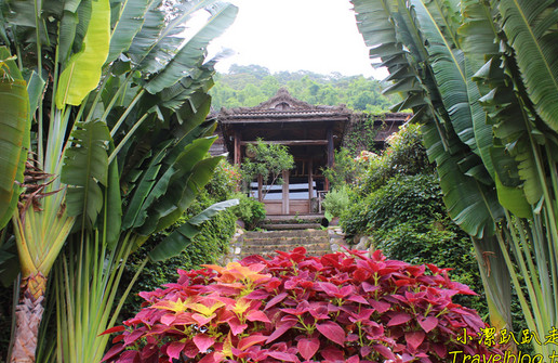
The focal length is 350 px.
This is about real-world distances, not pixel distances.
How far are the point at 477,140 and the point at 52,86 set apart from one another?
391cm

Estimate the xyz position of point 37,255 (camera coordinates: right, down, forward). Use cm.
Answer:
(-197, 60, 284)

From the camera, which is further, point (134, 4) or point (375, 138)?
point (375, 138)

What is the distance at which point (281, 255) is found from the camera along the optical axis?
2140 millimetres

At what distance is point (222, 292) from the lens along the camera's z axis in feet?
6.07

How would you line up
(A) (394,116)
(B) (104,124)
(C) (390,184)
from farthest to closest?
(A) (394,116) → (C) (390,184) → (B) (104,124)

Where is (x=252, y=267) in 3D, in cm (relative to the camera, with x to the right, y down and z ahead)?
(-14, 46, 191)

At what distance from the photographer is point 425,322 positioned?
64.3 inches

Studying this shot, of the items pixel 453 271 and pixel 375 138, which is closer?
pixel 453 271

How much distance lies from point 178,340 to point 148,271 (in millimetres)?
3069

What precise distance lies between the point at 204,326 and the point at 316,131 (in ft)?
42.8

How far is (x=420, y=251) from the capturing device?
4777 millimetres

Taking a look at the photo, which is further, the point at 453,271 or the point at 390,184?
the point at 390,184

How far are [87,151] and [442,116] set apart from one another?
3078 mm

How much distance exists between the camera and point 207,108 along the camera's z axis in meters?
4.19

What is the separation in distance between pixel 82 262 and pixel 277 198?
12.3m

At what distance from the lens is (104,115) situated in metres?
3.57

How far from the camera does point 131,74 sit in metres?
3.83

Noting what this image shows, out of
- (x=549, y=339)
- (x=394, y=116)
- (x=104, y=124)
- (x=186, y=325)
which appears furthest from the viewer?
(x=394, y=116)

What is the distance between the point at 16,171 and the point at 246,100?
23.4m

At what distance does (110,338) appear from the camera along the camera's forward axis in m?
3.86

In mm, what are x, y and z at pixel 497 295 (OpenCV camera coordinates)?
(1762, 913, 2875)

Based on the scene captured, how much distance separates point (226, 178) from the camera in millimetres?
8968
